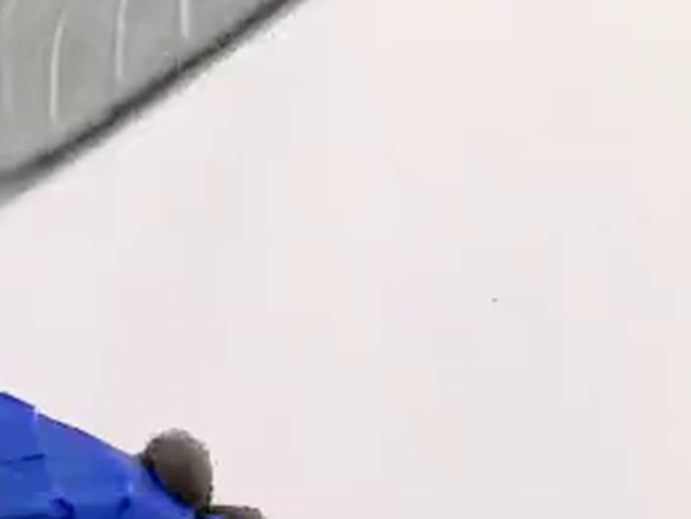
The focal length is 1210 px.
1. which one is more distant the spot at pixel <574, 264> or the spot at pixel <108, 393>
The spot at pixel <108, 393>.
2. camera to the spot at pixel <246, 168> distance pls
Give it in mm.
242 mm.
3. I want to know how far the spot at pixel <442, 219> is from the camera. Give it in mm.
194 mm.
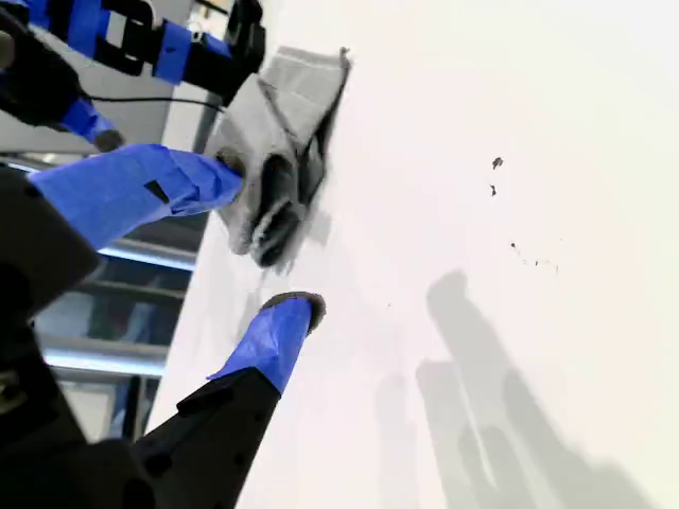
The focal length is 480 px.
4. which one is more distant the spot at pixel <317, 253> or the spot at pixel <416, 238>
The spot at pixel <317, 253>.
5. camera to the spot at pixel <323, 390> distance pls
Give it in mm.
223 mm.
6. I want to know how far the spot at pixel <481, 368> is from the camera. Give it in mm.
134 mm.
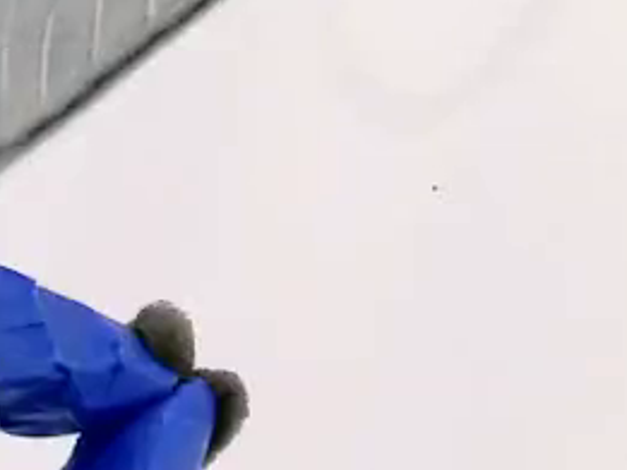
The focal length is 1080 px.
7. which one is more distant the spot at pixel <243, 171> or the spot at pixel <335, 260>
The spot at pixel <243, 171>.
8. camera to the spot at pixel <383, 75> distance pls
Give it in mm.
193 mm.
9. I want to know how far the spot at pixel <464, 157> is from the camera. Give it in mm.
170 mm.
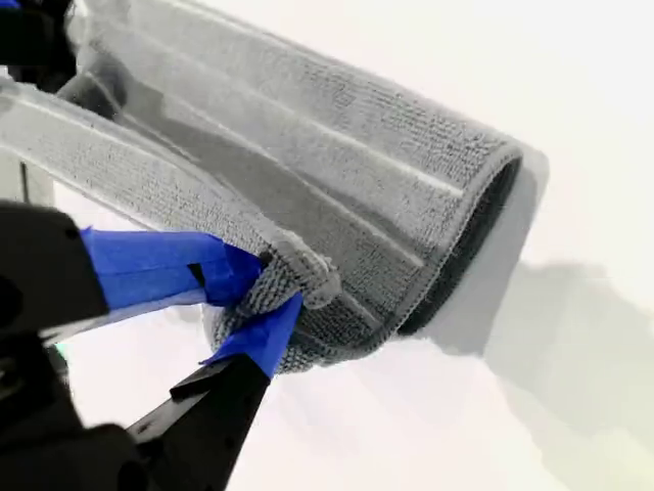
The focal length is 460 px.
10. which one is more distant the spot at pixel <240, 170> or the spot at pixel <456, 34>
The spot at pixel <240, 170>.
11. camera to the spot at pixel <612, 73> distance pls
Give it in mm.
141 mm.
12. I want to know how far the spot at pixel <222, 31> is from the camera. Give it in mm.
232 mm.
